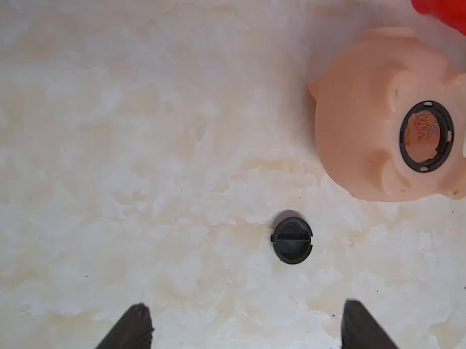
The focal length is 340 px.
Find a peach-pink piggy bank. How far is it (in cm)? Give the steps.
Position in the image: (398, 102)
Opposite edges: (394, 28), (401, 201)
Size in the image = √((401 - 394)² + (201 - 28)²) = 173 px
Actual size ≈ 11.2 cm
Distance from the camera = focal length · actual size / size in the image = 340 · 11.2 / 173 = 22.0 cm
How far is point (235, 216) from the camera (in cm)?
27.8
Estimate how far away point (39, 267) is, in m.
0.24
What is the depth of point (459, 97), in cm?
22.1
